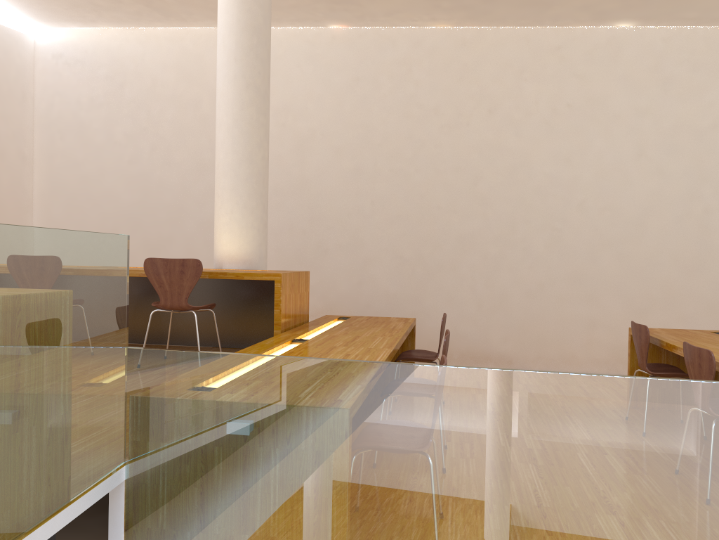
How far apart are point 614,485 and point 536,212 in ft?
15.5

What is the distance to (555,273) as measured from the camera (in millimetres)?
6176

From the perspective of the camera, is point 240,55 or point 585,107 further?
point 585,107

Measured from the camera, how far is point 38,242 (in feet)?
5.20

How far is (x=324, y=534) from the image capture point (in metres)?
1.93

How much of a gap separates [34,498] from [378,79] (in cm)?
555

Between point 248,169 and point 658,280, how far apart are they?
4.04 m

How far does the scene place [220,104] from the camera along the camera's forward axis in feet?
16.1

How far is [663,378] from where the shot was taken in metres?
1.71

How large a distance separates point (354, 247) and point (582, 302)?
7.67ft

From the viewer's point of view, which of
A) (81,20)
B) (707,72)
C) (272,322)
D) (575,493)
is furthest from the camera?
(81,20)

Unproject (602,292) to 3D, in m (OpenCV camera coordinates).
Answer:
(2.38, 0.22, 6.11)

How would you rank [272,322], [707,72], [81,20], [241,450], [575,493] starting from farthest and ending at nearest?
[81,20], [707,72], [272,322], [241,450], [575,493]

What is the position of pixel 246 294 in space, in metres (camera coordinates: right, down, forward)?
(-0.87, 0.19, 4.79)

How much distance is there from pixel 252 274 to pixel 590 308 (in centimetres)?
365

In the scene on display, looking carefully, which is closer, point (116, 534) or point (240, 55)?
point (116, 534)

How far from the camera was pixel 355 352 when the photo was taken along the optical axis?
10.4 feet

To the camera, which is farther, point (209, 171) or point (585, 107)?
point (209, 171)

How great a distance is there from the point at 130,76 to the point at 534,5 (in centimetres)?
429

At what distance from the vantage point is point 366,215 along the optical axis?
6459mm

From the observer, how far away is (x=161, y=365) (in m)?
2.05

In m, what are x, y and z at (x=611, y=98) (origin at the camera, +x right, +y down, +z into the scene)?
(2.45, -1.67, 6.07)

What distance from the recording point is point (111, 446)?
78.9 inches
